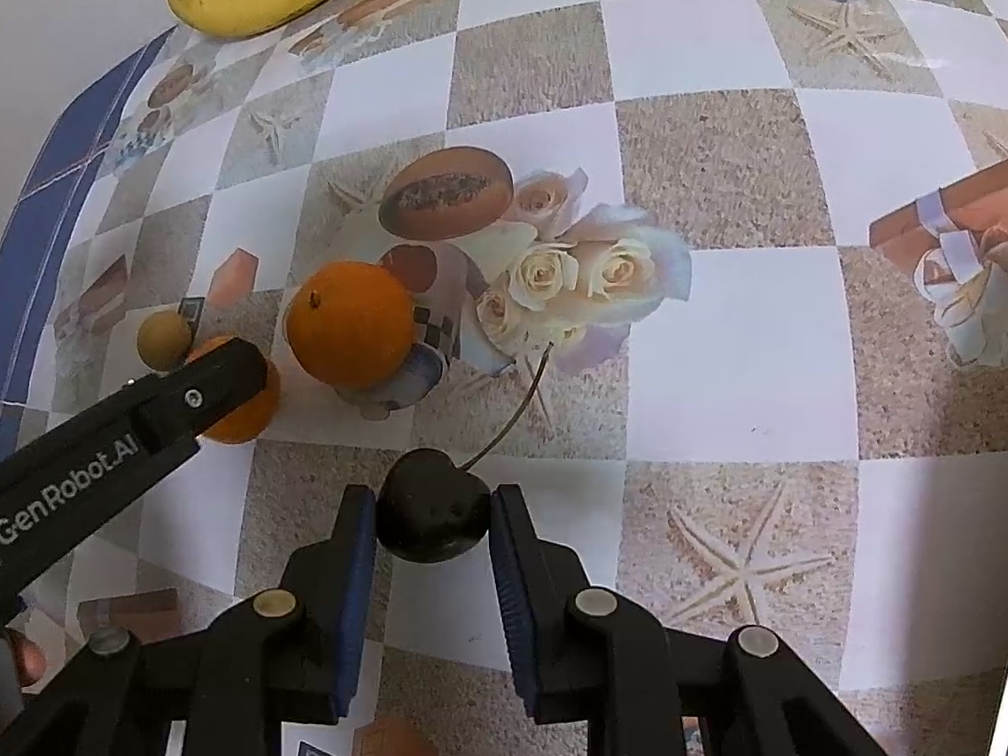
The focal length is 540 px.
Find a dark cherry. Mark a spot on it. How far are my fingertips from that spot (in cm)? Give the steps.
Where the fingertips would meet: pixel (430, 512), depth ≈ 12.9 cm
Dark cherry: pixel (430, 514), depth ≈ 11.8 cm
Ahead = object depth − fingertip depth = 11.8 − 12.9 = -1.1 cm
Right of the fingertips ≈ 0.0 cm
Down from the fingertips ≈ -0.3 cm
Total distance = √(ahead² + right² + down²) = √((-1.1)² + 0.0² + (-0.3)²) = 1.1 cm
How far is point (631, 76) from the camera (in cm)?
16.8
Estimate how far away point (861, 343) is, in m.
0.11
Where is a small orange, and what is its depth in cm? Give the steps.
Position in the image: (352, 318)
Edge pixels: (306, 371), (397, 280)
Apparent size = √((397 − 306)² + (371 − 280)²) = 129 px
True size ≈ 4.0 cm
Distance = focal length × true size / apparent size = 540 × 4.0 / 129 = 16.7 cm
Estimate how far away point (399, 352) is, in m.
0.17
